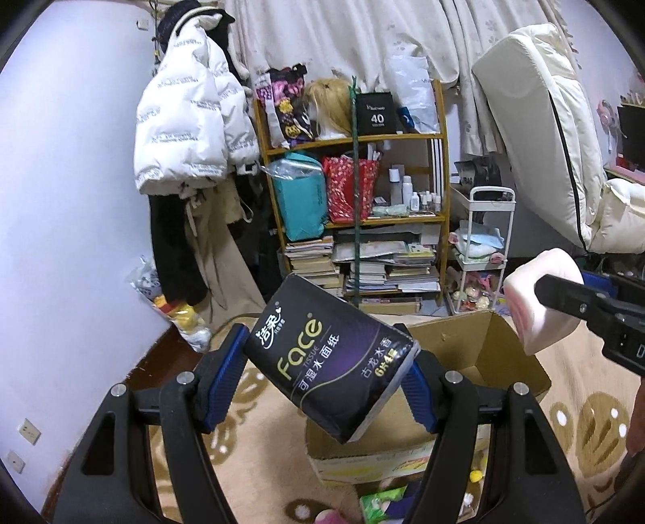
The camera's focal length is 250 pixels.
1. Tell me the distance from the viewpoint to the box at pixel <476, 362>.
It's 0.31 m away.
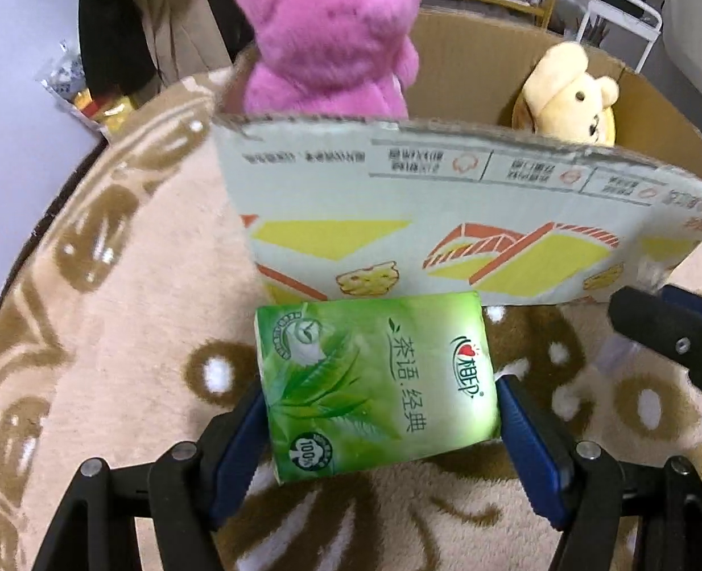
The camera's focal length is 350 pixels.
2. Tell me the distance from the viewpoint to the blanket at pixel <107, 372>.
It's 0.17 m away.
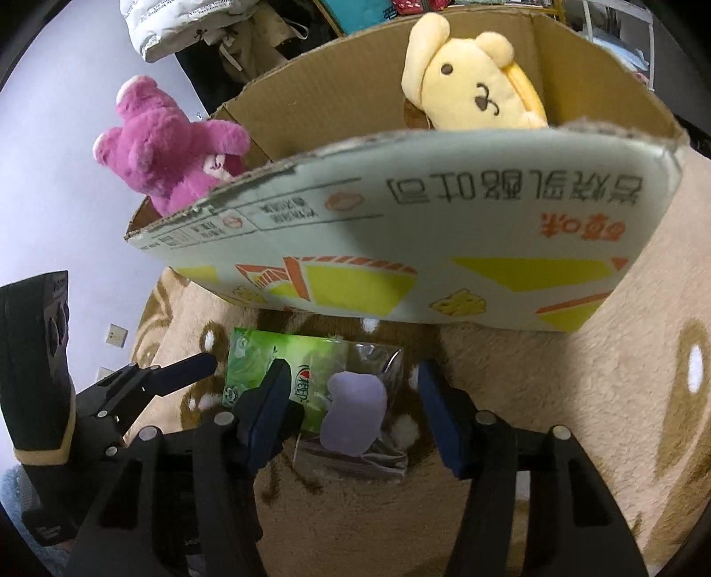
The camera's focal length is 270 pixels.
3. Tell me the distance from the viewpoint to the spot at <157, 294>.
It's 0.34 m away.
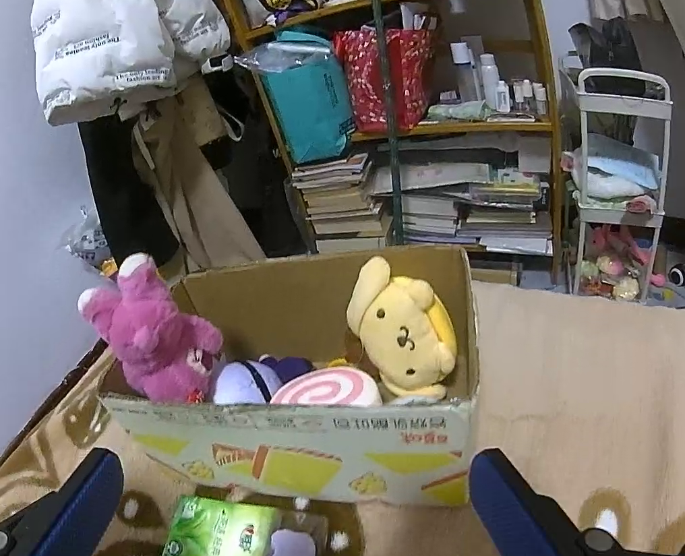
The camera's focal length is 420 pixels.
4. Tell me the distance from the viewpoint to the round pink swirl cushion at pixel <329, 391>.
It's 0.28 m away.
